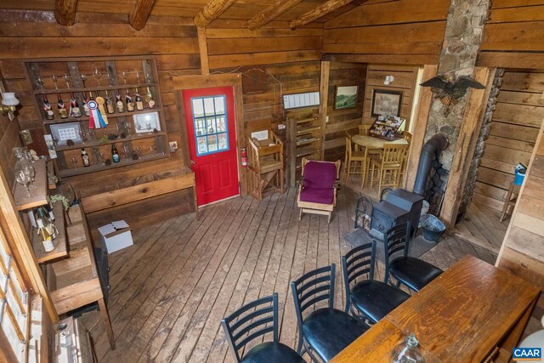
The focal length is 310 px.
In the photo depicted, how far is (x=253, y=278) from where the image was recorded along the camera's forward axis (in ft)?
11.1

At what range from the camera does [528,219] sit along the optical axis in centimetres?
267

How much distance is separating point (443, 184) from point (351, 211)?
1.34m

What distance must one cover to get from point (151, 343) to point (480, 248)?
12.9 feet

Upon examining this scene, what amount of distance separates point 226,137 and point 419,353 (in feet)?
12.9

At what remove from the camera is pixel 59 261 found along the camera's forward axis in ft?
9.00

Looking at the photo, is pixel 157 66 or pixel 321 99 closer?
pixel 157 66

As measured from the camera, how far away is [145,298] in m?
3.14

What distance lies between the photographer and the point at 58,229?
241 centimetres

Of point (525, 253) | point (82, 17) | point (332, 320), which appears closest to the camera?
point (332, 320)

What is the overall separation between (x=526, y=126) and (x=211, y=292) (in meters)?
4.71

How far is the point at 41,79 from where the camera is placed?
3297mm

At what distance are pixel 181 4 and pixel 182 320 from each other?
3.38 metres

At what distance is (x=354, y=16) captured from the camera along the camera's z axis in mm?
4664

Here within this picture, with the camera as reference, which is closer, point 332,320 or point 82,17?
point 332,320

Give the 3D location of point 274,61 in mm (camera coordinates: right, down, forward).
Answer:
(34, -1899, 4859)

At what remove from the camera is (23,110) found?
323 cm

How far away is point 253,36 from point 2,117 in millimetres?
3226

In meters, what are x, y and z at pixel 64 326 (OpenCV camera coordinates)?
(-1.44, 1.01, 2.13)

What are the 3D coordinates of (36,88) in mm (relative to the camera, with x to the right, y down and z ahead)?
(-2501, -983, 3252)

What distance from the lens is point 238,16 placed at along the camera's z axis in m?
4.17

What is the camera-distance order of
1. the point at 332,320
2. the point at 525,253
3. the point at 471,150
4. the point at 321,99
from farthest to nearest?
the point at 321,99
the point at 471,150
the point at 525,253
the point at 332,320
